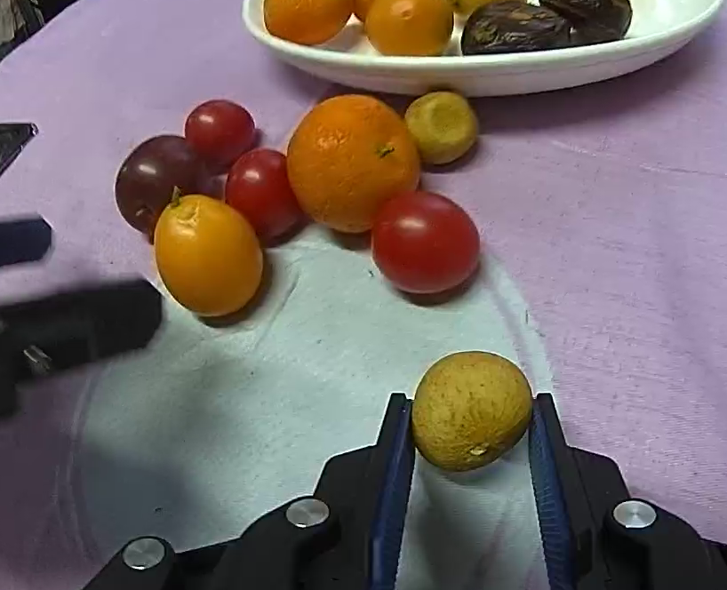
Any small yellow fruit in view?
yes
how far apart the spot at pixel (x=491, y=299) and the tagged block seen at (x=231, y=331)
can't see any tagged block
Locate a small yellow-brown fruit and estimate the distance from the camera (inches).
(x=472, y=410), 4.2 in
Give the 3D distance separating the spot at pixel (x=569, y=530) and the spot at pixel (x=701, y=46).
9.8 in
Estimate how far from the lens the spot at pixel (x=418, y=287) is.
6.1 in
